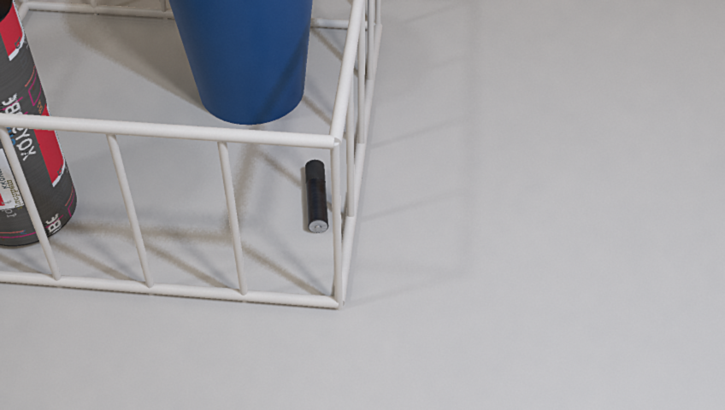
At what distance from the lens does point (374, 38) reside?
23.15 inches

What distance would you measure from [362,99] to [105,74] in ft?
0.568

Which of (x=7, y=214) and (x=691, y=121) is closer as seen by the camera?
(x=7, y=214)

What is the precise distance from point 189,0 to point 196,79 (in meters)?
0.068

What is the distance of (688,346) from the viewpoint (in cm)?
44.2

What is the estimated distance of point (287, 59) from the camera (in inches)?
20.27

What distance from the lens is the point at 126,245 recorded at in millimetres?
483

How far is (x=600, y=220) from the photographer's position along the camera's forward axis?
1.623ft

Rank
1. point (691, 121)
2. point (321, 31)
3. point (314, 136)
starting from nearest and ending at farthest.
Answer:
point (314, 136), point (691, 121), point (321, 31)

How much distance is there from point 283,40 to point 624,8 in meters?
0.246

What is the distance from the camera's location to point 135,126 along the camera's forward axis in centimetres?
37.9

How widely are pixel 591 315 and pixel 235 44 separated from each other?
0.737ft

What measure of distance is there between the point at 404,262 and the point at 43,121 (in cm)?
18.7

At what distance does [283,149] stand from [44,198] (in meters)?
0.132

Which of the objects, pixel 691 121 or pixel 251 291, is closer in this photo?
pixel 251 291

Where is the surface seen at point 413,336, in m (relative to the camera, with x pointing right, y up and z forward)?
(0.024, -0.062, 0.445)

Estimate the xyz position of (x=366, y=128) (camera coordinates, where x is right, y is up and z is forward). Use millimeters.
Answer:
(2, 43, 533)

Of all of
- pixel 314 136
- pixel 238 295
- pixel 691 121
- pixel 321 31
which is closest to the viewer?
pixel 314 136

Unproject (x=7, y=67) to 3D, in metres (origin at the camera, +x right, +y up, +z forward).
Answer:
(-0.153, 0.059, 0.409)

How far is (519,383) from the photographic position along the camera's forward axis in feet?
1.405

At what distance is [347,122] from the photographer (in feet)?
1.442

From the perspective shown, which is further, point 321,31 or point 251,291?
point 321,31

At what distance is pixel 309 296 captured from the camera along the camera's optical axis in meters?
0.453
